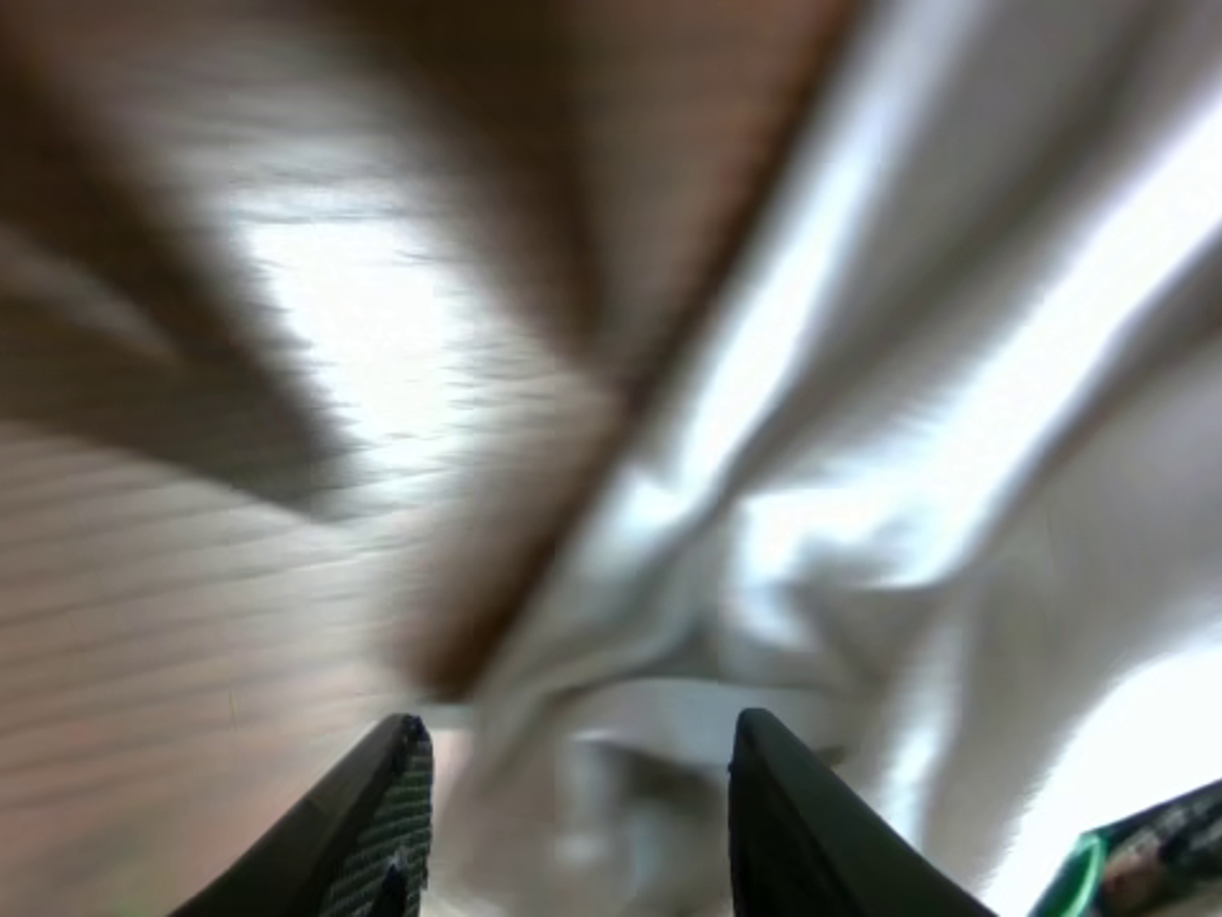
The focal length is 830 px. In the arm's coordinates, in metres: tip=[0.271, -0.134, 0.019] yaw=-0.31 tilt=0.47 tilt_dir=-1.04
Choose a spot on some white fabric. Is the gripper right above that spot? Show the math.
White fabric: pixel (1039, 258)
Spot straight below the gripper: (475, 552)
Error right in the picture ≈ 0.075 m
Error up in the picture ≈ 0.037 m
Picture right, in the arm's axes = (cos(yaw), sin(yaw)) = (cos(-0.31), sin(-0.31)) = (0.952, -0.305)
Picture up, in the arm's axes = (-sin(yaw), cos(yaw)) = (0.305, 0.952)
Move = error right × picture right + error up × picture up = 0.075 × (0.952, -0.305) + 0.037 × (0.305, 0.952) = (0.083, 0.012) m
Goal = tip + move = (0.271, -0.134) + (0.083, 0.012) = (0.354, -0.122) m
Distance to move = √(0.083² + 0.012²) = 0.084 m
Lined up (within 0.02 m)? 0.084 ≥ 0.02, so no
